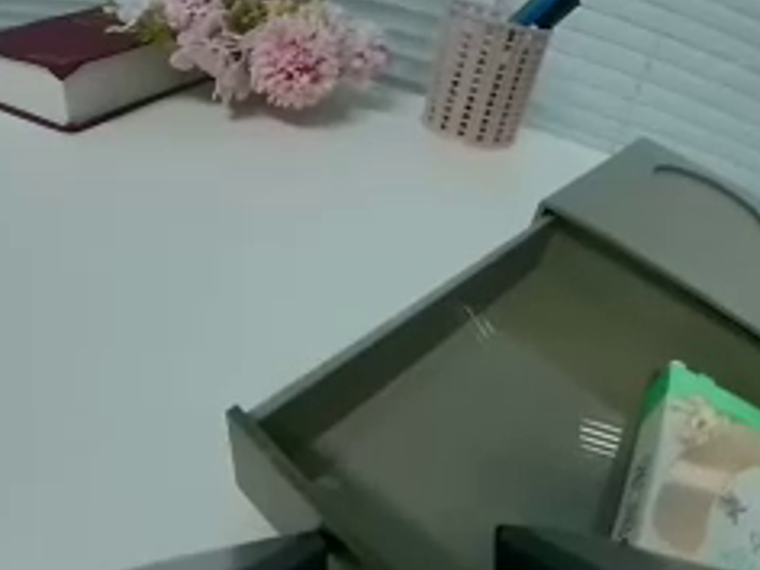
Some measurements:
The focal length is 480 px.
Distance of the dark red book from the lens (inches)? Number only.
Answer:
10.0
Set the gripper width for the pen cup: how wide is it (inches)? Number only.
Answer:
2.8
